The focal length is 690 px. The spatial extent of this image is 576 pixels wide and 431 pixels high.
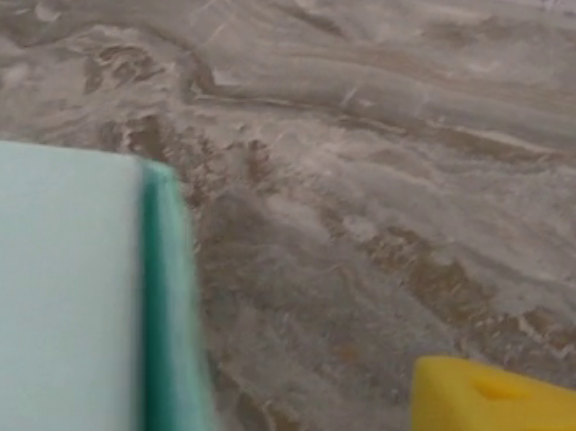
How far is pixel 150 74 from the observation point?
0.415 metres

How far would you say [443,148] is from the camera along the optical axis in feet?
1.176

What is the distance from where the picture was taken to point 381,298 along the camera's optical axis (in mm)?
304

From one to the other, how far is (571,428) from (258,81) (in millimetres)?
345

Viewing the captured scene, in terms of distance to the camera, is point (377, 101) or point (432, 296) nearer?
point (432, 296)

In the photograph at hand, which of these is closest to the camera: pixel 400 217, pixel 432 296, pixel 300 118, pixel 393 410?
pixel 393 410

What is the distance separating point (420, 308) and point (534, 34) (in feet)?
0.684

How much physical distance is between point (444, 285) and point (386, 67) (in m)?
0.152

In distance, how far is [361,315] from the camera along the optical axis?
0.979 feet

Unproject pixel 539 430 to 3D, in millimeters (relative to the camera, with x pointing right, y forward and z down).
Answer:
(26, 76, 22)

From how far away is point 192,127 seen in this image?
1.251 feet

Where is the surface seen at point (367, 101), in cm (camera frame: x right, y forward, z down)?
(4.4, 38.6, -6.5)

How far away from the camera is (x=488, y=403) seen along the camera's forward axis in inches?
3.19

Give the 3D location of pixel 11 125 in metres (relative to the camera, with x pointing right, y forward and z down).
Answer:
(-0.163, 0.394, -0.053)

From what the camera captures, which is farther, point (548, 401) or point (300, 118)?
point (300, 118)

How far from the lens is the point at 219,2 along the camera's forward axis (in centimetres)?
46.0

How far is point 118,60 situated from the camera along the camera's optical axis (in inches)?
16.81

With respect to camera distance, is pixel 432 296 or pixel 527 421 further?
pixel 432 296

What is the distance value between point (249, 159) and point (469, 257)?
0.398 feet

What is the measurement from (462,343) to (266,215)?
0.351ft

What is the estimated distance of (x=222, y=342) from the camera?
295 millimetres

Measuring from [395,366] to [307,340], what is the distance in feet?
0.120

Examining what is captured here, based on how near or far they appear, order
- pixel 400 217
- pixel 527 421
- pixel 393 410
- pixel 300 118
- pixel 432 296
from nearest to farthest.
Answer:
pixel 527 421, pixel 393 410, pixel 432 296, pixel 400 217, pixel 300 118
